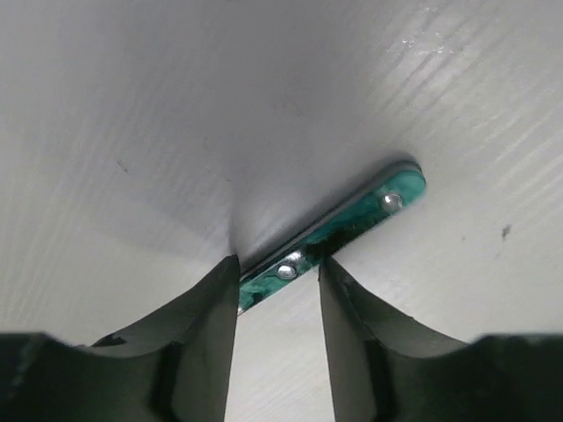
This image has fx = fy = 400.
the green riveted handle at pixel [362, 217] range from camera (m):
0.129
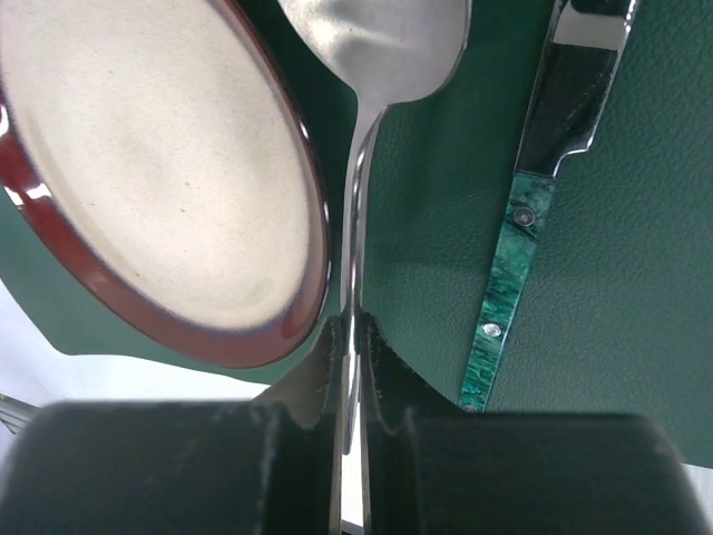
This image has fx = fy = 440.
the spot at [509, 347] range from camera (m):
0.166
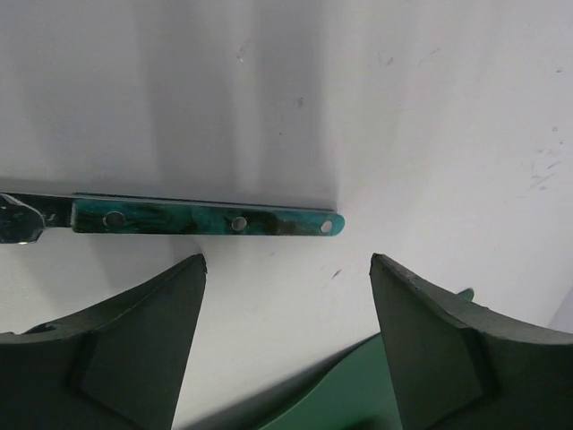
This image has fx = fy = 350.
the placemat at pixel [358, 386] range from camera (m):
0.257
